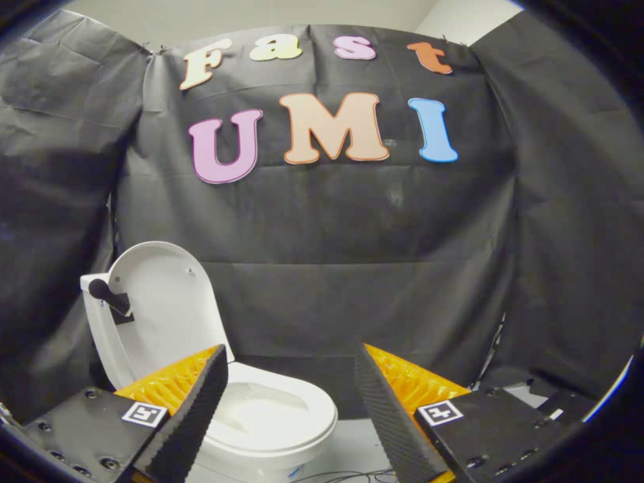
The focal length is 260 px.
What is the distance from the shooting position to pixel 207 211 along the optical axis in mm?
827

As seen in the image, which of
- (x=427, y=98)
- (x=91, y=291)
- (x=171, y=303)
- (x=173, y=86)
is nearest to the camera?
(x=91, y=291)

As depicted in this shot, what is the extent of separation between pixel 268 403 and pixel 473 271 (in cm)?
76.3

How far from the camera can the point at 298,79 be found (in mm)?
757

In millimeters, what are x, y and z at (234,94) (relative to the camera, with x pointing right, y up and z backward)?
(-310, 645, -781)

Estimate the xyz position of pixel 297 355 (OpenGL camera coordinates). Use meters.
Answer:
(-0.077, -0.455, -0.811)

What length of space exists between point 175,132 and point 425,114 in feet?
3.103

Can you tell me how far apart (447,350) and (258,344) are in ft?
2.218

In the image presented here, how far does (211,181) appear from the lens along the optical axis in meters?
0.825

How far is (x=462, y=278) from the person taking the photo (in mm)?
753

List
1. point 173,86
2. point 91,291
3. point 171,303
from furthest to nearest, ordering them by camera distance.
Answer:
point 173,86 → point 171,303 → point 91,291

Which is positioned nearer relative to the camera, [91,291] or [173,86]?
[91,291]

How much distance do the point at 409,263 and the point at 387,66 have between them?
844 mm

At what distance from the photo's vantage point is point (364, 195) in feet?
2.539

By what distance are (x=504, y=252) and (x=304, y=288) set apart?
709 mm

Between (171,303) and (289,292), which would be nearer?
(171,303)

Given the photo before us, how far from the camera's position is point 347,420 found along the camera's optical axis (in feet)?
2.664

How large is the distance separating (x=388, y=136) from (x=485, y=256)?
548 mm

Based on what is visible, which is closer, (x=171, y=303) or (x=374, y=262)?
(x=171, y=303)

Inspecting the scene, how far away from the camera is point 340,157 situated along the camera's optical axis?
772mm

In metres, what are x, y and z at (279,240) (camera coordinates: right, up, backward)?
(-0.134, 0.005, -0.807)

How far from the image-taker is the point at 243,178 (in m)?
0.811

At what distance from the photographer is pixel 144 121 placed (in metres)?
0.804
